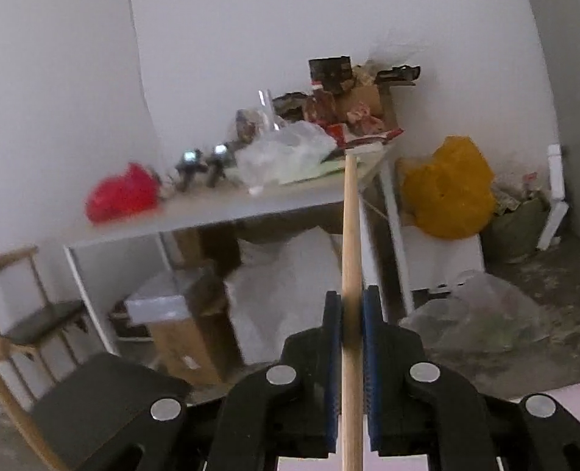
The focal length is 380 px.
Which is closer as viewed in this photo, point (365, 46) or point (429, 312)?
point (429, 312)

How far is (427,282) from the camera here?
1556 millimetres

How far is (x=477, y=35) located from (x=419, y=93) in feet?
1.49

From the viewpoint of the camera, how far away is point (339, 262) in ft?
4.78

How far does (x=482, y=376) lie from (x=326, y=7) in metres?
1.89

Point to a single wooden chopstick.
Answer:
[351, 234]

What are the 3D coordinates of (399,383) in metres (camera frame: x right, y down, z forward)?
(0.024, 0.034, 0.079)

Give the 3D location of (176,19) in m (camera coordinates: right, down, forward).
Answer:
(-0.795, -1.373, 2.088)

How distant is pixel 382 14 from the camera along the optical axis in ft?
5.50

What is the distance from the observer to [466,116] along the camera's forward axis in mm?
1680

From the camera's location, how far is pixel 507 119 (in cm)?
160.8

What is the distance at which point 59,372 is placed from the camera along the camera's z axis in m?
1.48

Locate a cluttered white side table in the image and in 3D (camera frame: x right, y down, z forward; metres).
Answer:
[230,205], at (-0.142, -0.071, 0.884)

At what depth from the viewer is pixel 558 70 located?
52.24 inches

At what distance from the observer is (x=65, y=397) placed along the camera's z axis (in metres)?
0.71

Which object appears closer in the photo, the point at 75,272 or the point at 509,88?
the point at 75,272

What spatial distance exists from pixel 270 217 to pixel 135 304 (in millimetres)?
899

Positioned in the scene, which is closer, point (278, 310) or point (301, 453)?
point (301, 453)

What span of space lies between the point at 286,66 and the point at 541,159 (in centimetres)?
147.5
